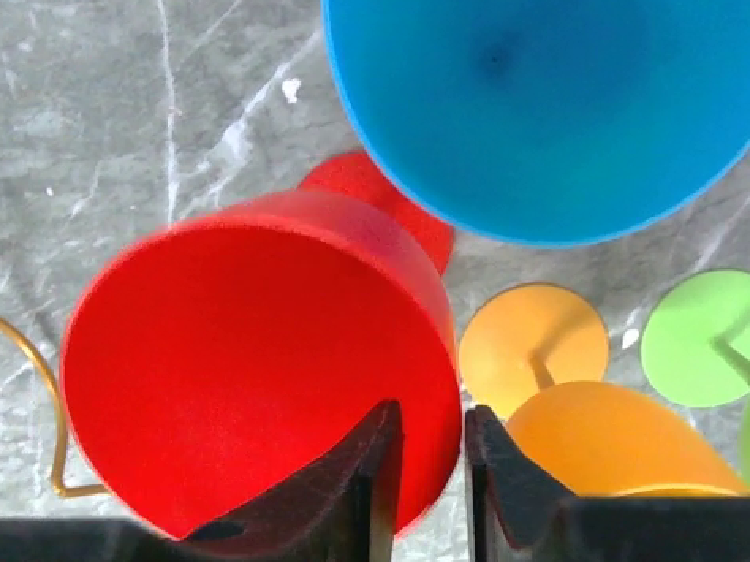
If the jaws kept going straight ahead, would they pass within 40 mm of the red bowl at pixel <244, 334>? no
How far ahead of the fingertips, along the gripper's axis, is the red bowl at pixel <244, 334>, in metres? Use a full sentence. The remaining forward travel before the fingers are even with the red bowl at pixel <244, 334> is 0.033 m.
